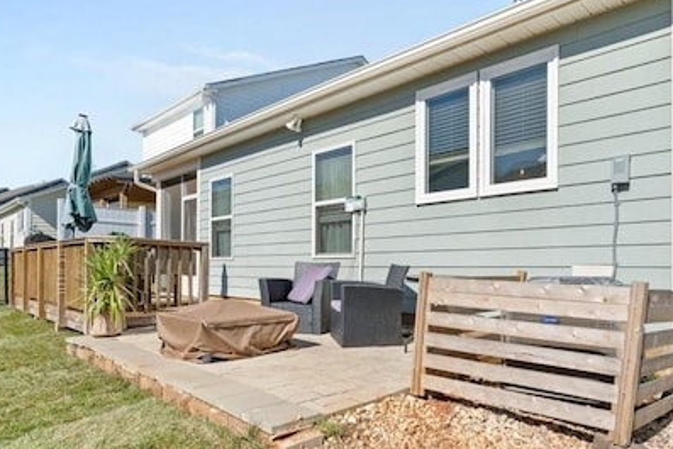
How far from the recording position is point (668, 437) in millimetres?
2986

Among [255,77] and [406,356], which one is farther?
[255,77]

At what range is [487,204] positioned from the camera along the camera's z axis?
519 centimetres

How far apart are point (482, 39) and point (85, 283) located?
16.3 ft

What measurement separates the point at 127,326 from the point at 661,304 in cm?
575

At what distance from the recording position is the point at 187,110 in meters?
16.6

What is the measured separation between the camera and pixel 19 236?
2642cm

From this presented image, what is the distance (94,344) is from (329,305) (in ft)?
7.40

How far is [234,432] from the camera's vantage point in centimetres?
323

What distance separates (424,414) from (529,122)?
2756 millimetres

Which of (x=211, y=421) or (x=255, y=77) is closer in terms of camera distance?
(x=211, y=421)

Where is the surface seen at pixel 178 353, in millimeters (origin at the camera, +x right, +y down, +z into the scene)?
(-1256, 1037, 4956)

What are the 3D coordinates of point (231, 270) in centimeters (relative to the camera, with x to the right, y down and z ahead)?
(-165, 72, 961)

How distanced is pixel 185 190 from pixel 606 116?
8.77m

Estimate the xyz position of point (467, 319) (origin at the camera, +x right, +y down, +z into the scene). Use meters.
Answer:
(0.77, 0.55, 3.33)

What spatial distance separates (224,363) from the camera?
15.5ft

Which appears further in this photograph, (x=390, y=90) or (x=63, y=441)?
(x=390, y=90)

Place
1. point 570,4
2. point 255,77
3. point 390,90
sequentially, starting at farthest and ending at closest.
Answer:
1. point 255,77
2. point 390,90
3. point 570,4

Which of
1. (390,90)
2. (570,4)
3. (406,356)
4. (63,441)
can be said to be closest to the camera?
(63,441)

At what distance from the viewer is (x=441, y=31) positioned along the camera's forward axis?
5.19m

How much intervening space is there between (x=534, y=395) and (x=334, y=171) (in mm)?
4730

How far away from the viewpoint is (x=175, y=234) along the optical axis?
486 inches

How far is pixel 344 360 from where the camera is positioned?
4796 mm
